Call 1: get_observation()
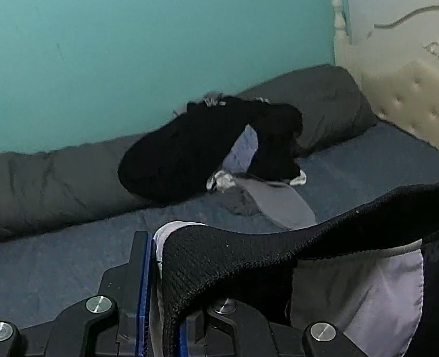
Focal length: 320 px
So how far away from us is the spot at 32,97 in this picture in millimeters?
Approximately 1019 millimeters

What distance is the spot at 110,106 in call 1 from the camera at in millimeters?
Approximately 1190 millimeters

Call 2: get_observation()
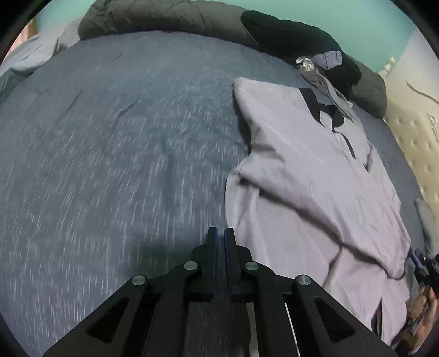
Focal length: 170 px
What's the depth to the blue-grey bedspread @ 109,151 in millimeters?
Approximately 147 millimeters

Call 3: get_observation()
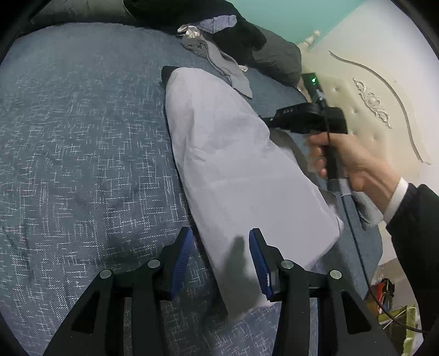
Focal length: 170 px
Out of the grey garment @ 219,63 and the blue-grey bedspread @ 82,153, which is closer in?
The blue-grey bedspread

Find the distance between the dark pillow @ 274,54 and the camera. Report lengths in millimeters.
Approximately 689 millimeters

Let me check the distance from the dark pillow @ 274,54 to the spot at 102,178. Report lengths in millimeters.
Approximately 988 millimeters

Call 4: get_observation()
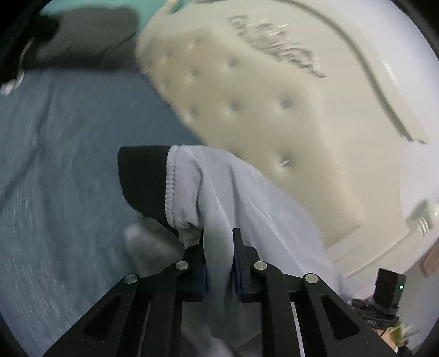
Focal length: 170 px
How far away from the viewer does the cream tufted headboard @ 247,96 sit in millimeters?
Approximately 399 millimeters

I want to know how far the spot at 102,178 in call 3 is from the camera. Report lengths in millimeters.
Approximately 145 millimeters

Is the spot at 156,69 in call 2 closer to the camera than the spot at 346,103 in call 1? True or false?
True

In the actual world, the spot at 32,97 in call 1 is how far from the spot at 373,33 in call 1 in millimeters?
Approximately 1474 millimeters

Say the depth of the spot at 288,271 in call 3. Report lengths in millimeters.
Approximately 70 millimeters

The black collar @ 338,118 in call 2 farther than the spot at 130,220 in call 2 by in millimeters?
Approximately 211 millimeters

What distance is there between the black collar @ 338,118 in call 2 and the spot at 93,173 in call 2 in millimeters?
Approximately 496 millimeters

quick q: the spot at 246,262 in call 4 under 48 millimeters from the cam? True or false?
False

